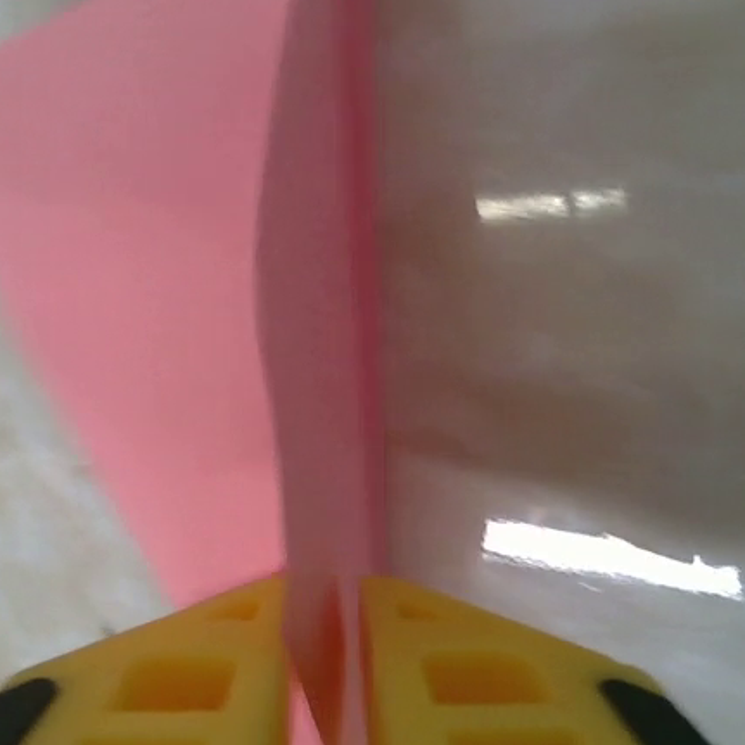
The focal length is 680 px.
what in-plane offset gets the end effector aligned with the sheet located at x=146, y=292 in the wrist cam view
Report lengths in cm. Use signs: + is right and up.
[-3.5, 2.6]
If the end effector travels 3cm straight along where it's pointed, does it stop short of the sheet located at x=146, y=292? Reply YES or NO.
YES.
